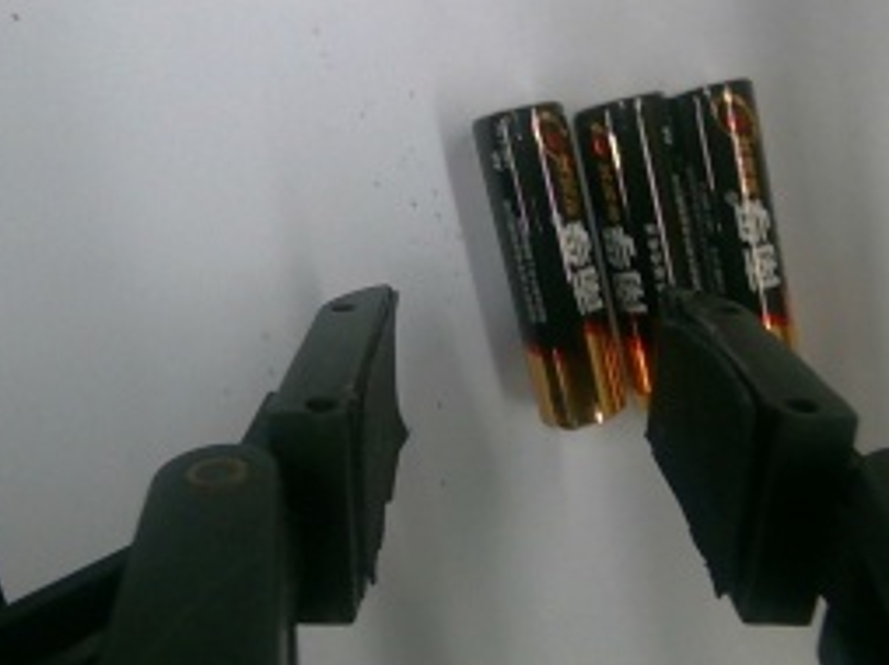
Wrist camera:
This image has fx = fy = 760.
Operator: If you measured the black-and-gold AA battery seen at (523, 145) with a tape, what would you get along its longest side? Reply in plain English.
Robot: At full length, the black-and-gold AA battery seen at (523, 145) measures close to 5.0 cm.
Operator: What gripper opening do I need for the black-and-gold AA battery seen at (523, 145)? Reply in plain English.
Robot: The black-and-gold AA battery seen at (523, 145) is roughly 1.3 cm across.
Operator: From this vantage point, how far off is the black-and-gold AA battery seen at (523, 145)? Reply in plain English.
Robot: Relative to the camera, the black-and-gold AA battery seen at (523, 145) sits at a depth of 11.6 cm.
